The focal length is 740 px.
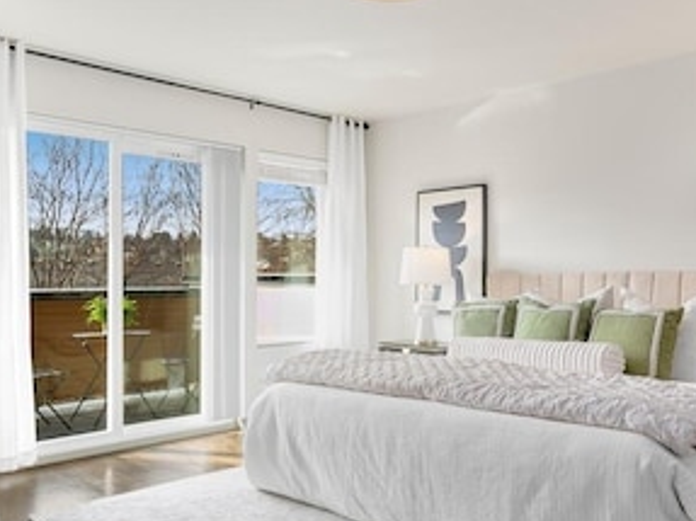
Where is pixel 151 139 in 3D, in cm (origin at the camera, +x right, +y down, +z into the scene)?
(-136, -85, 536)

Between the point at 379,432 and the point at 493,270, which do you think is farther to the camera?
the point at 493,270

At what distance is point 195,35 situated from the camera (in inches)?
172

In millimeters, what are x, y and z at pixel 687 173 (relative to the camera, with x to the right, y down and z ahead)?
(2092, -535, 4445)

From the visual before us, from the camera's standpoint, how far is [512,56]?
463 centimetres

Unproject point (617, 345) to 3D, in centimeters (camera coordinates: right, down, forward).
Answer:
(137, 43, 366)

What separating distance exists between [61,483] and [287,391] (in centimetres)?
150

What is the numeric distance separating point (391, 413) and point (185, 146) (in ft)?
10.2

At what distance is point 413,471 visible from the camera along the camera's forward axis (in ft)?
10.2

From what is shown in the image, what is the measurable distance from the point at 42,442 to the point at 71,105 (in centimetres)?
217

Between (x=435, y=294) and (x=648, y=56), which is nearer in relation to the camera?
(x=648, y=56)

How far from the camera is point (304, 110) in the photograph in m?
6.12

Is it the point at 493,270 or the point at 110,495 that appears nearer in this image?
the point at 110,495

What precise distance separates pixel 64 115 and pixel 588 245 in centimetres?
352

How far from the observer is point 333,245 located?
248 inches

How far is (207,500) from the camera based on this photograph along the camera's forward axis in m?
3.87

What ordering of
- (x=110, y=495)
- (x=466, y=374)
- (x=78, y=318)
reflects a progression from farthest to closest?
(x=78, y=318), (x=110, y=495), (x=466, y=374)

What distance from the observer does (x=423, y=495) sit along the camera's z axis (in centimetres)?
308

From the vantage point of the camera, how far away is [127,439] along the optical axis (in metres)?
5.25

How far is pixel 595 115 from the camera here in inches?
194

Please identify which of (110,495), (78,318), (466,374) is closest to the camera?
(466,374)

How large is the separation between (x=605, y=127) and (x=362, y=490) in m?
2.96

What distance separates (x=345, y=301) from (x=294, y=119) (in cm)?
155
